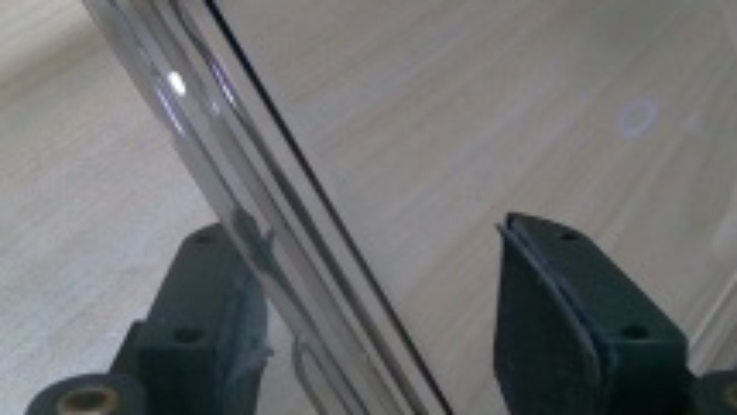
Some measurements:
### Let me know the depth of the surface at <63, 368>. A rough figure will do.
Approximately 12 cm

### What's the extra depth of the surface at <629, 5> beyond the surface at <430, 320>? A rough figure will do.
Approximately 7 cm

### Which object has the greater depth, the surface at <409, 152> or the surface at <53, 272>?
The surface at <409, 152>

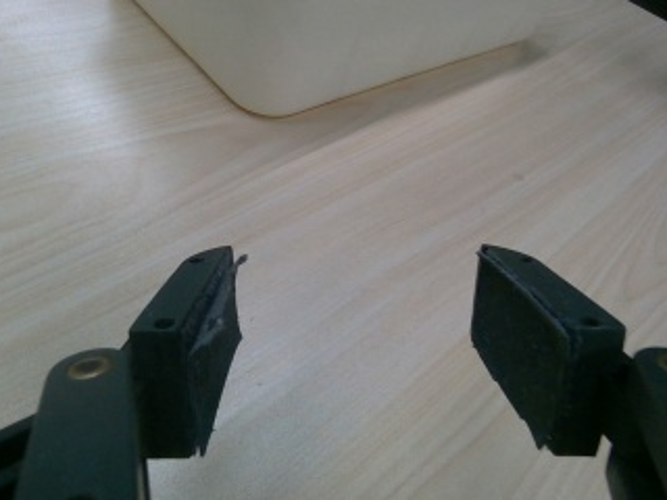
### Let me know the depth of the surface at <347, 317>. A rough figure will do.
Approximately 17 cm

### What's the extra depth of the surface at <128, 161> beyond the surface at <57, 261>? A rough figure will do.
Approximately 4 cm

### Which object has the greater depth, the surface at <336, 438> or the container @ <330, 53>?
The container @ <330, 53>

